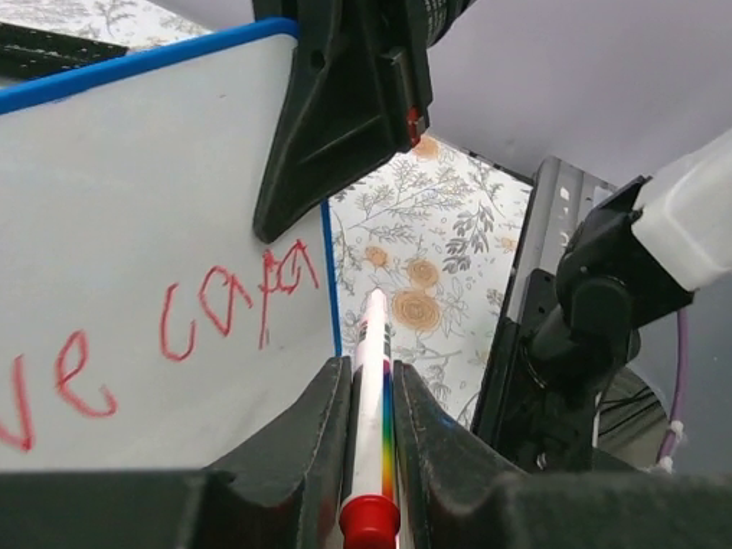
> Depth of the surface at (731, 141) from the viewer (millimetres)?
270
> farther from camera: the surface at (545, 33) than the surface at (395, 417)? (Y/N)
Y
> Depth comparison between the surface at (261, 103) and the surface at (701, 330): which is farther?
surface at (701, 330)
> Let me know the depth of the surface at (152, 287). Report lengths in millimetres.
222
